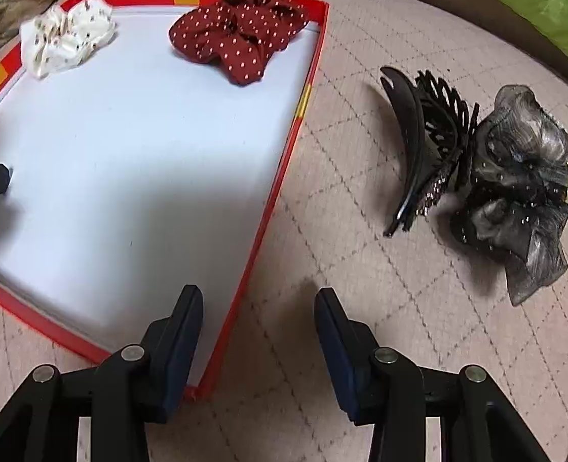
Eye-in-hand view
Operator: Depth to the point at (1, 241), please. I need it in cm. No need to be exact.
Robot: Approximately 12 cm.
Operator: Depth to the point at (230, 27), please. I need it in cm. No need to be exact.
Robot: Approximately 17 cm.
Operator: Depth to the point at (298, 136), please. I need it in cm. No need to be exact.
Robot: Approximately 17 cm.
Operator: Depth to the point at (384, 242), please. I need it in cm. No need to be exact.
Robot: Approximately 15 cm.
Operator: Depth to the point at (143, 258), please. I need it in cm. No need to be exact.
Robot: Approximately 13 cm.
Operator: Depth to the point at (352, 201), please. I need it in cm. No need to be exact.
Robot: Approximately 16 cm.
